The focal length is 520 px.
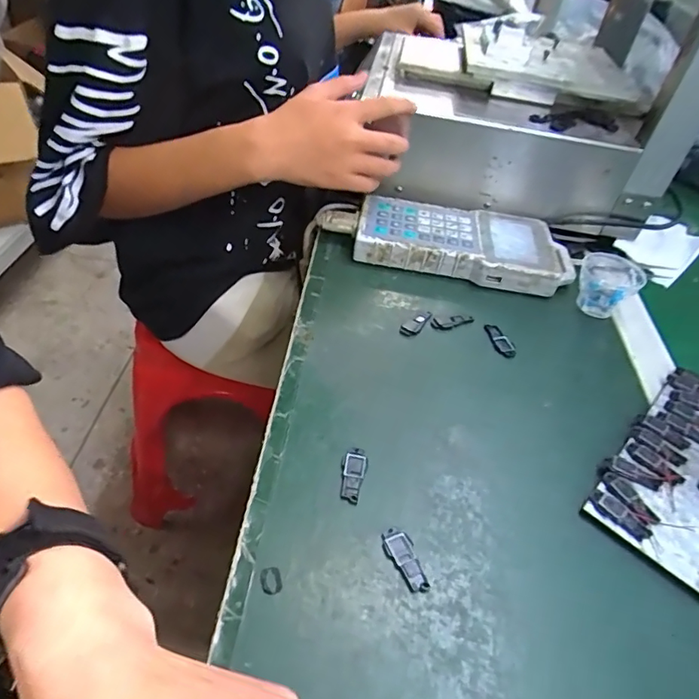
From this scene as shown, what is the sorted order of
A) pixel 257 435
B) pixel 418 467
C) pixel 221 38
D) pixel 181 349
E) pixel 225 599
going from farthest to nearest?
pixel 257 435, pixel 181 349, pixel 221 38, pixel 418 467, pixel 225 599

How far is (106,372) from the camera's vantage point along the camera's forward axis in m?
1.344

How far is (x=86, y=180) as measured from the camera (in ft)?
1.691

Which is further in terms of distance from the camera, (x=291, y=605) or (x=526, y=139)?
(x=526, y=139)

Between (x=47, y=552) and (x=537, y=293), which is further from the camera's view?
(x=537, y=293)

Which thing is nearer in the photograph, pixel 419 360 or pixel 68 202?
pixel 419 360

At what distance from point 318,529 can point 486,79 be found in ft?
1.600

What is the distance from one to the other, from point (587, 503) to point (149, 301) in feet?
1.876

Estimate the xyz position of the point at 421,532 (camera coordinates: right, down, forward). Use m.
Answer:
(0.044, 0.113, 0.319)

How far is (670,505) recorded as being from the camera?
0.346m

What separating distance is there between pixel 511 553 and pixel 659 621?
0.089 m

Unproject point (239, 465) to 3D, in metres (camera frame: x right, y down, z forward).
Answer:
(-0.242, 0.257, 1.142)

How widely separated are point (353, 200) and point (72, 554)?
44.3 centimetres

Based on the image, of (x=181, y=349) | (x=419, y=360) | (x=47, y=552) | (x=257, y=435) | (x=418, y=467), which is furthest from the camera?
(x=257, y=435)

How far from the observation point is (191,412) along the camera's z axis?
1199mm

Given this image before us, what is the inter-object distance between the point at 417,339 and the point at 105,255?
1328mm

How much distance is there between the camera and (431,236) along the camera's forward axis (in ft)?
1.693

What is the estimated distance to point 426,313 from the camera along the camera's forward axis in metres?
0.468

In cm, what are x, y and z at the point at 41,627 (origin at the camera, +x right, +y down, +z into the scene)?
(-11.3, 10.2, 18.9)

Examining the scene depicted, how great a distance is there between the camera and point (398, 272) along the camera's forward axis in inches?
20.07

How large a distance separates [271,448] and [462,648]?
165mm

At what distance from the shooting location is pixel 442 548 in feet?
1.033

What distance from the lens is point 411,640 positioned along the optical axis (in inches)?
10.86
